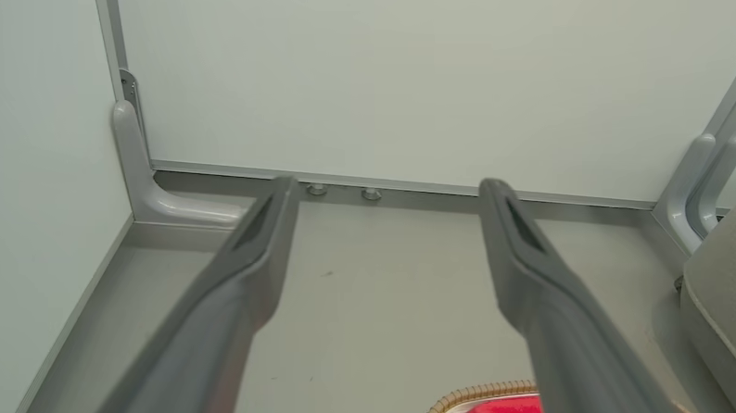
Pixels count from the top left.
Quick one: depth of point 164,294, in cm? 60.6
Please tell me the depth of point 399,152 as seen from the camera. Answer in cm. 71.2
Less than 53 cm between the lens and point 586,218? No
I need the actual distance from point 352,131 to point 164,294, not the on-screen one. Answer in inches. 13.5
